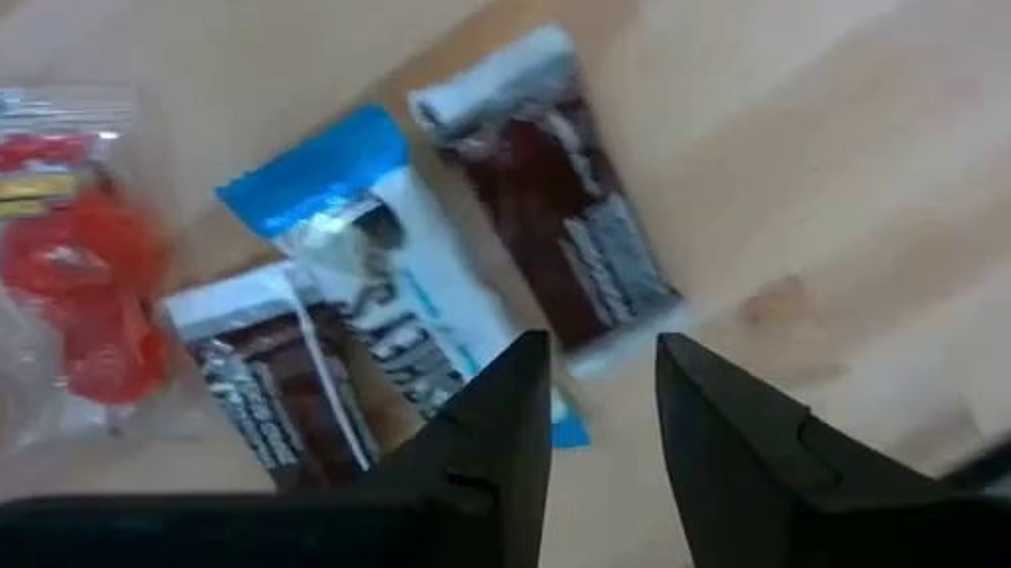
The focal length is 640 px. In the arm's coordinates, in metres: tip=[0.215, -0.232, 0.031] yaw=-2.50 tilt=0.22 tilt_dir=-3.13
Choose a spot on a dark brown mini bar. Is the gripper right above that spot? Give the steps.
Dark brown mini bar: pixel (562, 224)
Spot straight below the gripper: (570, 275)
Offset right in the image ≈ -0.002 m
Offset up in the image ≈ 0.011 m
Image right, in the arm's axes = (cos(yaw), sin(yaw)) = (cos(-2.50), sin(-2.50)) = (-0.801, -0.598)
Image up, in the arm's axes = (-sin(yaw), cos(yaw)) = (0.598, -0.801)
Move = offset right · image right + offset up · image up = -0.002 · (-0.801, -0.598) + 0.011 · (0.598, -0.801) = (0.008, -0.008) m
Goal = tip + move = (0.215, -0.232) + (0.008, -0.008) = (0.223, -0.240) m
Distance to move = √(0.008² + (-0.008)²) = 0.011 m
Lined up (within 0.02 m)? 0.011 < 0.02, so yes
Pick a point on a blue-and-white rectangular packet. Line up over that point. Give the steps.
Blue-and-white rectangular packet: pixel (374, 272)
Spot straight below the gripper: (570, 275)
Offset right in the image ≈ -0.040 m
Offset up in the image ≈ 0.007 m
Image right, in the arm's axes = (cos(yaw), sin(yaw)) = (cos(-2.50), sin(-2.50)) = (-0.801, -0.598)
Image up, in the arm's axes = (-sin(yaw), cos(yaw)) = (0.598, -0.801)
Move = offset right · image right + offset up · image up = -0.040 · (-0.801, -0.598) + 0.007 · (0.598, -0.801) = (0.036, 0.018) m
Goal = tip + move = (0.215, -0.232) + (0.036, 0.018) = (0.251, -0.214) m
Distance to move = √(0.036² + 0.018²) = 0.040 m
Already lined up (within 0.02 m)? 0.040 ≥ 0.02, so no
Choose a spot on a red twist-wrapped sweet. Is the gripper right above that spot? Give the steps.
Red twist-wrapped sweet: pixel (80, 272)
Spot straight below the gripper: (570, 275)
Offset right in the image ≈ -0.095 m
Offset up in the image ≈ 0.008 m
Image right, in the arm's axes = (cos(yaw), sin(yaw)) = (cos(-2.50), sin(-2.50)) = (-0.801, -0.598)
Image up, in the arm's axes = (-sin(yaw), cos(yaw)) = (0.598, -0.801)
Move = offset right · image right + offset up · image up = -0.095 · (-0.801, -0.598) + 0.008 · (0.598, -0.801) = (0.081, 0.050) m
Goal = tip + move = (0.215, -0.232) + (0.081, 0.050) = (0.296, -0.182) m
Distance to move = √(0.081² + 0.050²) = 0.095 m
Lined up (within 0.02 m)? 0.095 ≥ 0.02, so no
